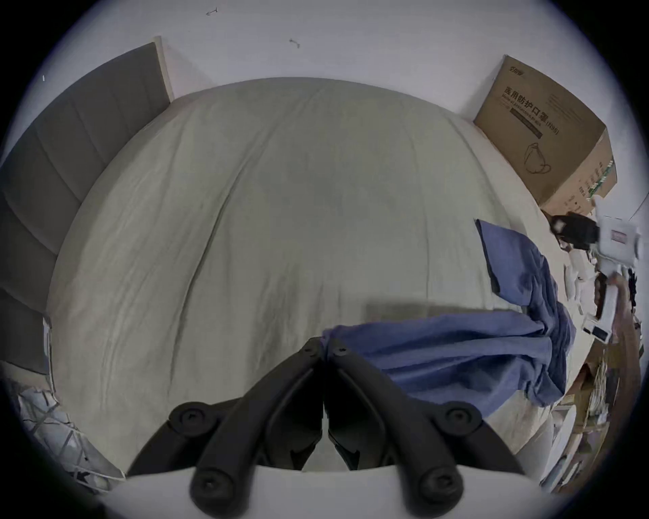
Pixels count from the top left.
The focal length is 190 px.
Operator: For this image, determine the depth of the spot at (206,357). [centimetres]
Robot: The spot at (206,357) sits about 14.3 cm away.
Operator: I'm checking: the spot at (346,360) further than 20 cm from the camera?
Robot: No
Operator: Can you tell me whether the spot at (240,240) or the spot at (347,110) is closer to the camera?
Robot: That would be the spot at (240,240).
Operator: Say the depth of the spot at (233,202). [centimetres]
Robot: Estimated at 21.9 cm.
Operator: From where this photo was taken, how far away is the spot at (412,237)? [centimetres]
Robot: About 22.0 cm.
Operator: Say the depth of the spot at (220,178). [centimetres]
Robot: Maybe 23.7 cm.
